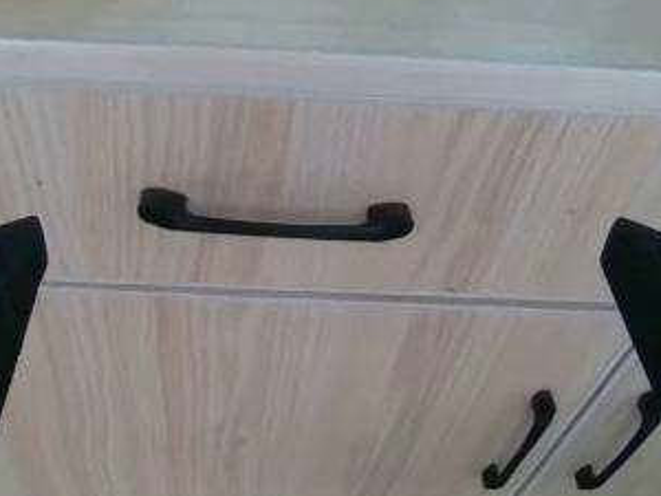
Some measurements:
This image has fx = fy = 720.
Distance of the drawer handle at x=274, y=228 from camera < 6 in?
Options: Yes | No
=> No
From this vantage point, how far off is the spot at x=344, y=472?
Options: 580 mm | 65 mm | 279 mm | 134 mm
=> 580 mm
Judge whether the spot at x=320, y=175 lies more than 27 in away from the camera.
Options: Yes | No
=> No
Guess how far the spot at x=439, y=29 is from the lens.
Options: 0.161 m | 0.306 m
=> 0.306 m
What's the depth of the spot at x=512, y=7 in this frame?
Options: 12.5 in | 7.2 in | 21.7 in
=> 12.5 in
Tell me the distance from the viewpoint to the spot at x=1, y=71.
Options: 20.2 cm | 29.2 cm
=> 29.2 cm
